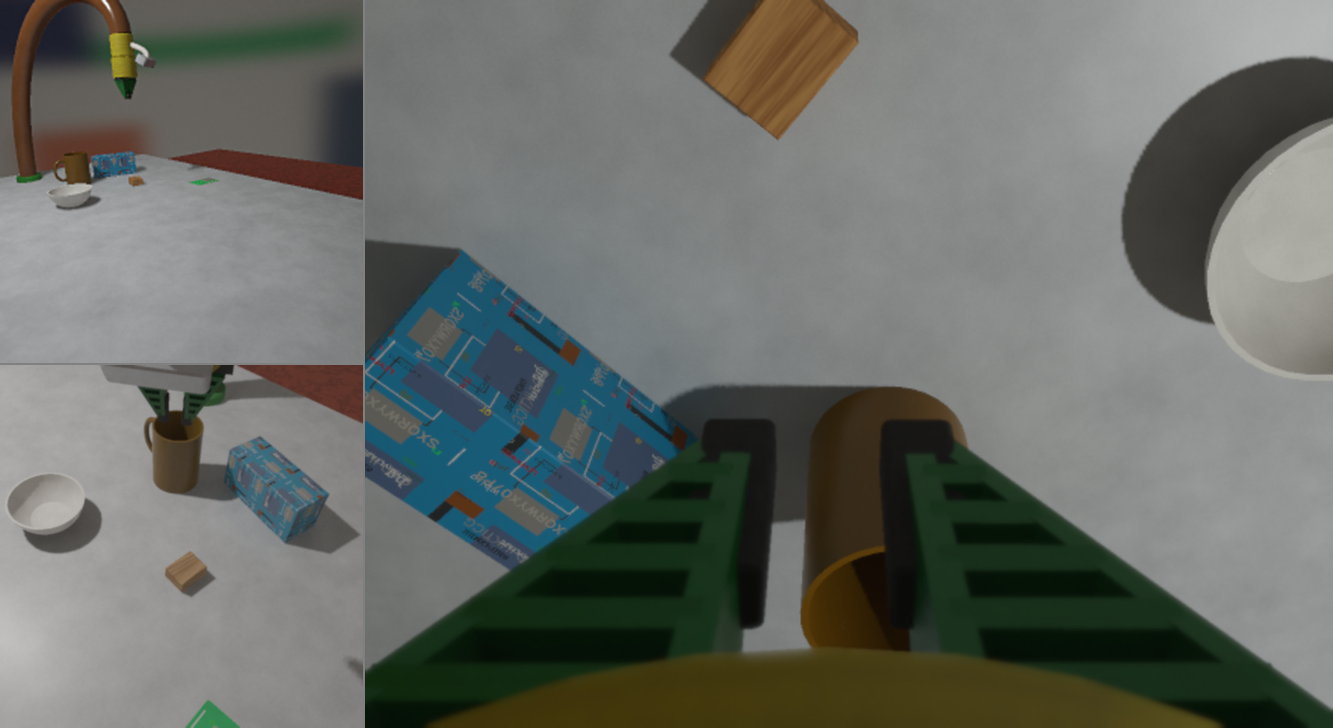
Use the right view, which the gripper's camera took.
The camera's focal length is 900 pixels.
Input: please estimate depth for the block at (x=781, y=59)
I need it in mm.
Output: 335
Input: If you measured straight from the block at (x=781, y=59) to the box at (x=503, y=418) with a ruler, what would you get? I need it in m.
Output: 0.176
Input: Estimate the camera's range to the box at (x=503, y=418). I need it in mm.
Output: 355
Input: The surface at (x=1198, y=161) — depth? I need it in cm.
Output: 37.9
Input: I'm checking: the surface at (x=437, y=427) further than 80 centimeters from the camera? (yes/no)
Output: no
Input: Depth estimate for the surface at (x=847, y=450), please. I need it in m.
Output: 0.405
